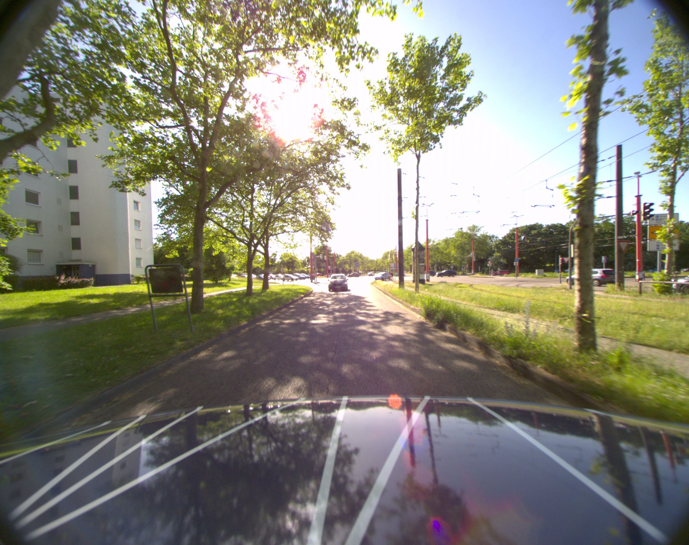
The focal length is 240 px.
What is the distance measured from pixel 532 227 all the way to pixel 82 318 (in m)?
86.4

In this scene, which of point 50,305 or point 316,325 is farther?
point 50,305

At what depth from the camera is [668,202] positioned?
11429mm

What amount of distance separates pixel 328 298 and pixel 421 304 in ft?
28.1

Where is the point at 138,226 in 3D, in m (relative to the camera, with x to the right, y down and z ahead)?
(-30.54, -7.22, 35.58)

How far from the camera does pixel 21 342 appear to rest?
6.18 meters

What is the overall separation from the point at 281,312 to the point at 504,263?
262 feet

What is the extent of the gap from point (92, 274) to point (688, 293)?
45.0m

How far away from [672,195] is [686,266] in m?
71.7

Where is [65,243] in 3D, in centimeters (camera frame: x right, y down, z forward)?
(-2936, -333, 2535)

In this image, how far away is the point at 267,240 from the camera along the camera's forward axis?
28045 mm

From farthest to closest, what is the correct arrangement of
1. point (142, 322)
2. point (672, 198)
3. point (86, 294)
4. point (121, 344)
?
point (86, 294), point (672, 198), point (142, 322), point (121, 344)

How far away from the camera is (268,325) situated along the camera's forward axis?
26.9ft

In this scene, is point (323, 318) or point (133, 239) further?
point (133, 239)

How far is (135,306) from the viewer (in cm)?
1285

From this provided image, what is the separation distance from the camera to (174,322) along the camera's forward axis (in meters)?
8.05

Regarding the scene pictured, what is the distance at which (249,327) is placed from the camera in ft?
24.7

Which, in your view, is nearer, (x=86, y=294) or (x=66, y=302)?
(x=66, y=302)

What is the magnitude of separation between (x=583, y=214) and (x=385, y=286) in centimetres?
1744

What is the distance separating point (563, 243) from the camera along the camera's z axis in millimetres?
59660

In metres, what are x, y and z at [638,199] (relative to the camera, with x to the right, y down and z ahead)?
(34.27, -8.78, 28.32)

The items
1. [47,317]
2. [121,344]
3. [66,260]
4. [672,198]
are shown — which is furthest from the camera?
[66,260]

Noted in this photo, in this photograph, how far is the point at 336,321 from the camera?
28.5ft
